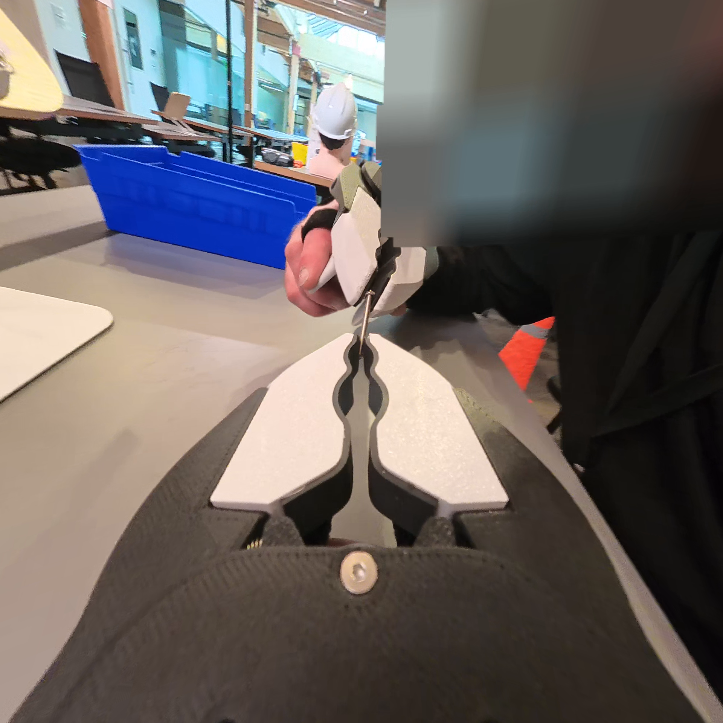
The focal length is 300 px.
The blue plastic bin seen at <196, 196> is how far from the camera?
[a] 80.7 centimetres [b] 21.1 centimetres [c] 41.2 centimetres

[c]

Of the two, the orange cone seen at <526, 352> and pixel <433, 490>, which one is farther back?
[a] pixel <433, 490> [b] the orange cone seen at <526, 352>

[b]

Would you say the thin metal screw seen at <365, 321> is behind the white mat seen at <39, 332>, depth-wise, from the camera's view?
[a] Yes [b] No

[b]

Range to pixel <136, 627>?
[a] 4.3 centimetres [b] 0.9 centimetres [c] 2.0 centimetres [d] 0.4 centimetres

[a]

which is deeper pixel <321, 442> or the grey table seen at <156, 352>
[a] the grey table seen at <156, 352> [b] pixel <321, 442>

[a]

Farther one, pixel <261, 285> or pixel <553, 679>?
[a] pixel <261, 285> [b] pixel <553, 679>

[a]

